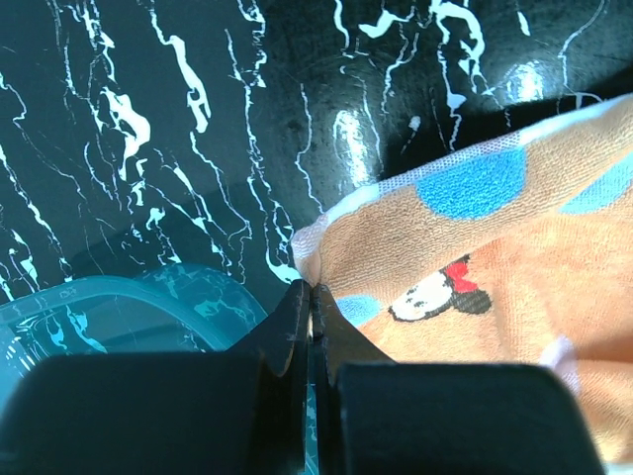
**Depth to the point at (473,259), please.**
20.7 cm from the camera.

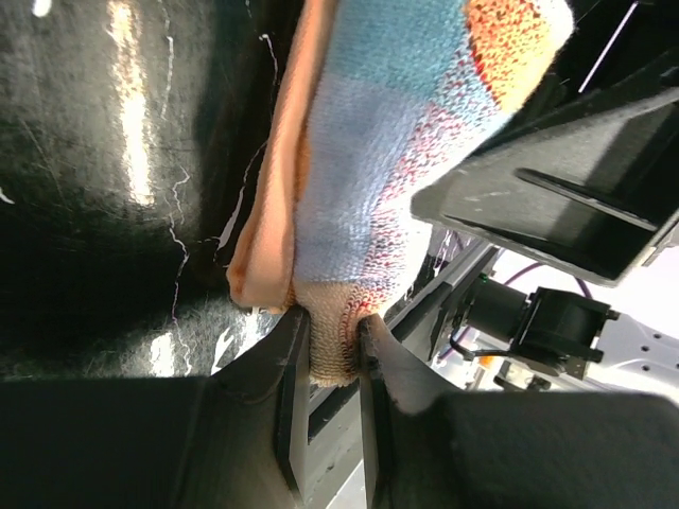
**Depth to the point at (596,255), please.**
12.5 cm from the camera.

